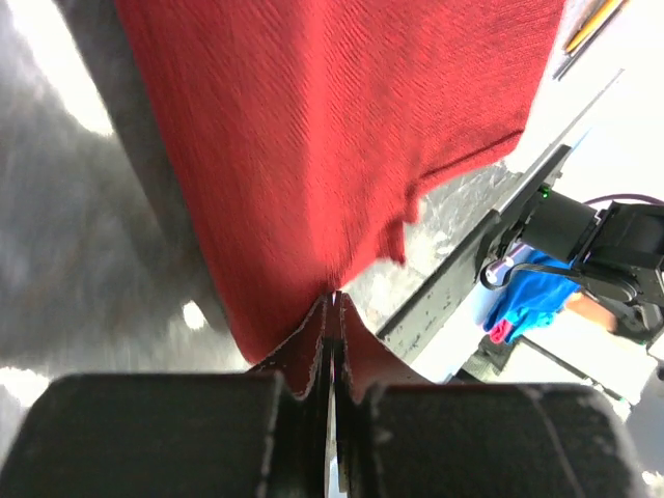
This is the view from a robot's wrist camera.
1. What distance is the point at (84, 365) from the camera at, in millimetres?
93 mm
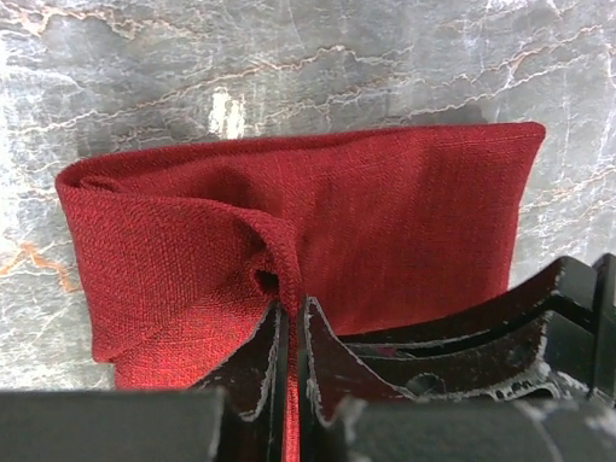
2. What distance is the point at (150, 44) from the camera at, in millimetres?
139 mm
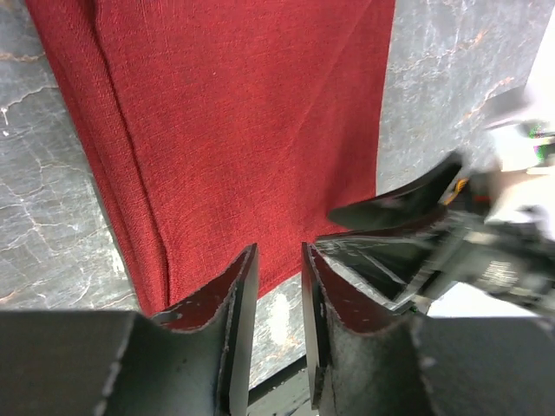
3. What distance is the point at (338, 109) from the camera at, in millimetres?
279 mm
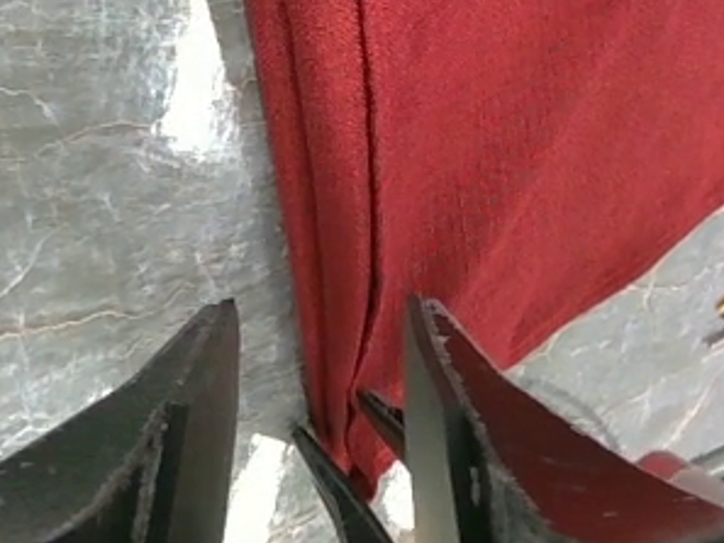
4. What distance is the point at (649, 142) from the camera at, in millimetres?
362 mm
